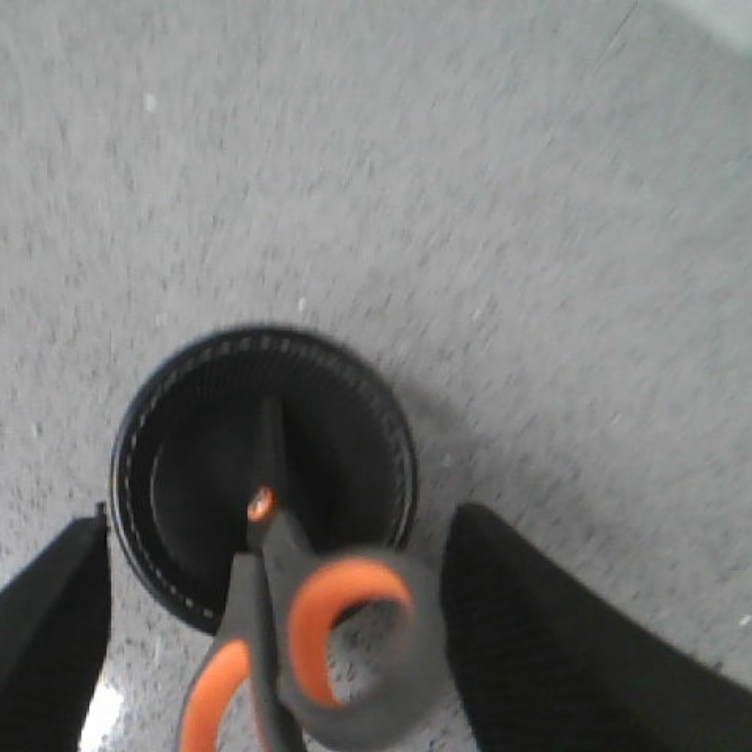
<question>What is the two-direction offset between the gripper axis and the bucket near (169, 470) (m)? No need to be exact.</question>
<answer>left: 0.03, down: 0.04</answer>
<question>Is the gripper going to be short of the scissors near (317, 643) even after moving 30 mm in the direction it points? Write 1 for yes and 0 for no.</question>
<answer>0</answer>
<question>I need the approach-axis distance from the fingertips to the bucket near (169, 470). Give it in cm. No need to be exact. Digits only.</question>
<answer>11</answer>
